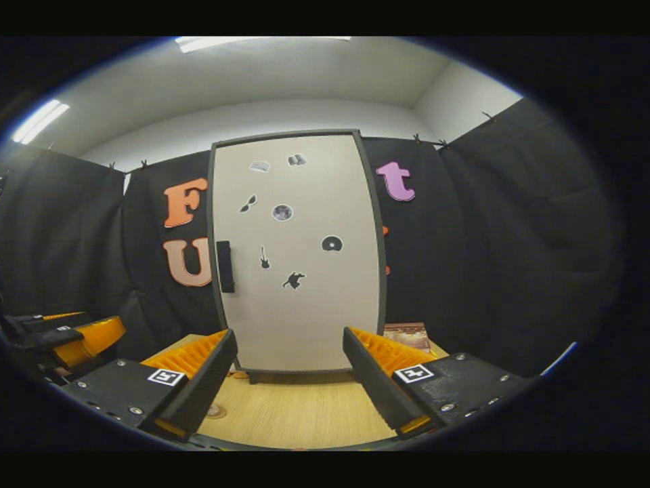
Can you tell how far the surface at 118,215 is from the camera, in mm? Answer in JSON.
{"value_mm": 698}
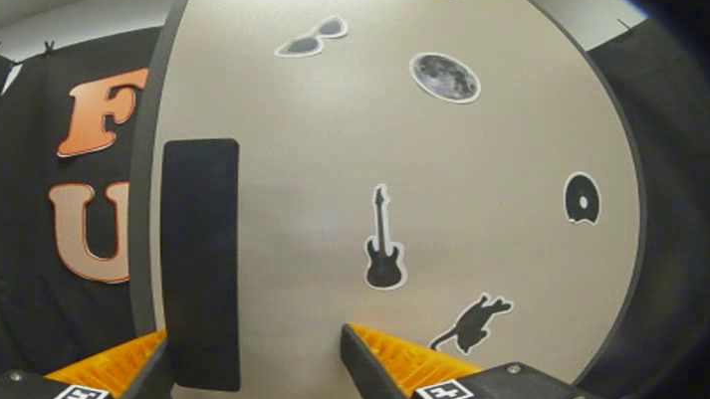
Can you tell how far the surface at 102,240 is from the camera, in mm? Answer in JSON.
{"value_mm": 505}
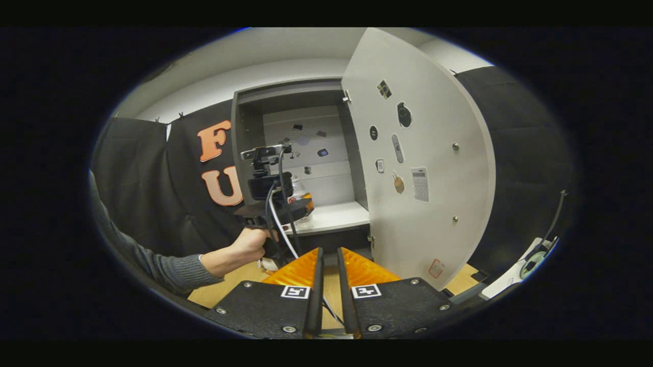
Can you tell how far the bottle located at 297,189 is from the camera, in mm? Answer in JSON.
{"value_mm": 801}
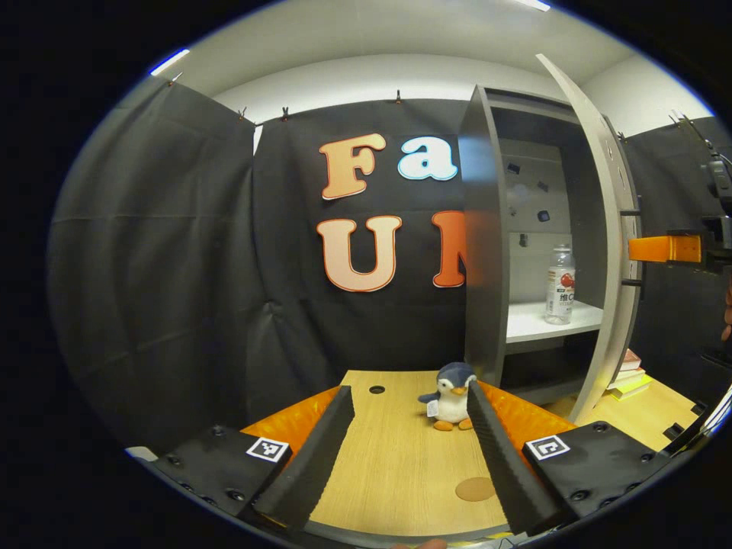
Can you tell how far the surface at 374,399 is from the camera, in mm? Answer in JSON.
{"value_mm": 734}
